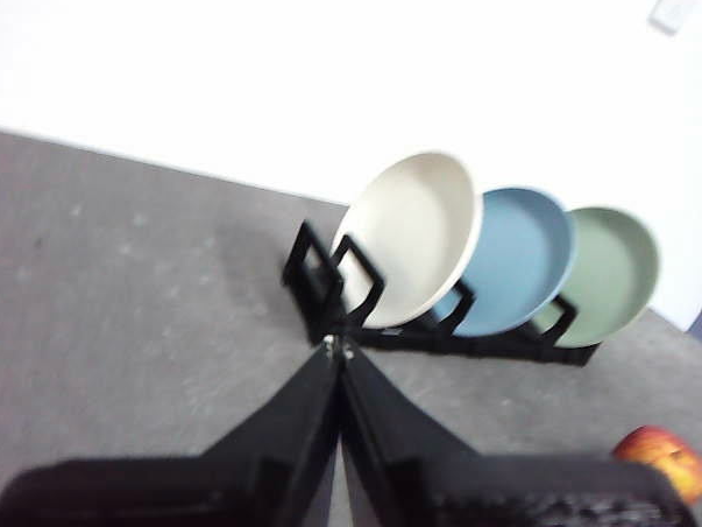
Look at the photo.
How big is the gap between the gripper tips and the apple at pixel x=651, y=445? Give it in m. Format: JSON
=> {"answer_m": 0.434}
